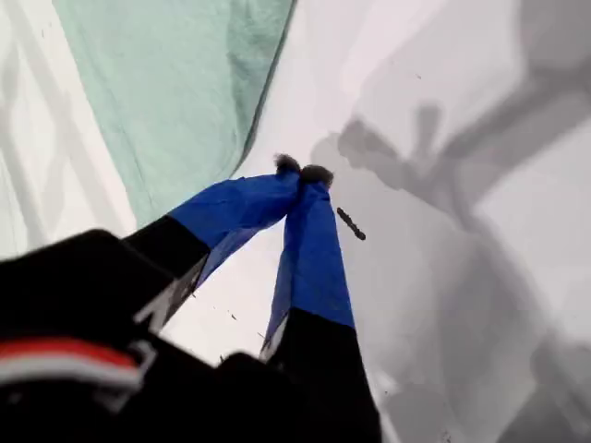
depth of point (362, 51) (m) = 0.15
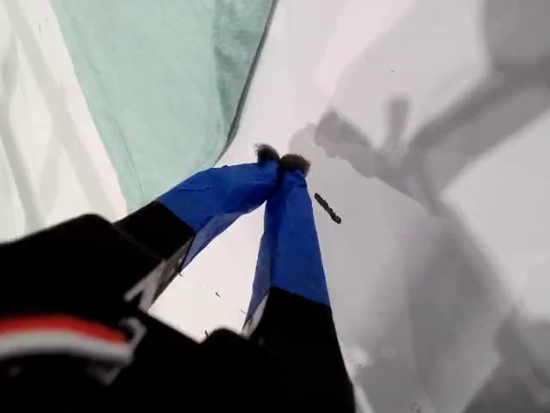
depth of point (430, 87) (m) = 0.13
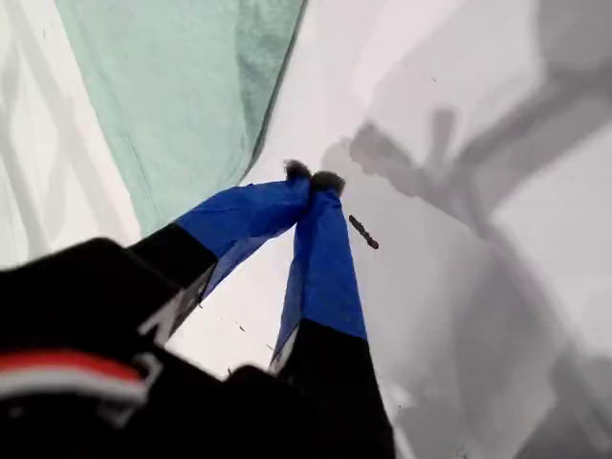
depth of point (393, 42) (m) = 0.14
